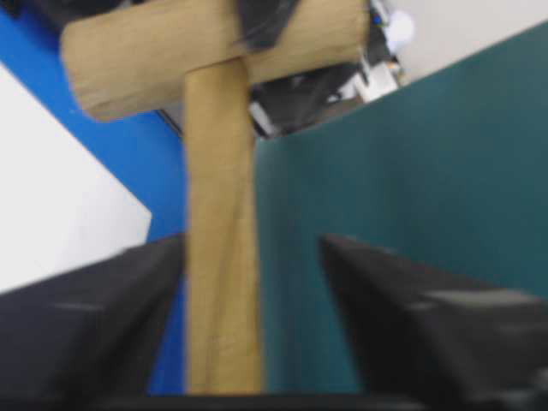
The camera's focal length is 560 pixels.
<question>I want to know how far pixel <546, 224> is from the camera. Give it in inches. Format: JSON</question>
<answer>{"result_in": 18.5}</answer>
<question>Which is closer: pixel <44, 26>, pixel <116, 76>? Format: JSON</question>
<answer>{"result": "pixel <116, 76>"}</answer>
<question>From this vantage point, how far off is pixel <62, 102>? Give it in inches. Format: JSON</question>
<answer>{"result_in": 20.3}</answer>
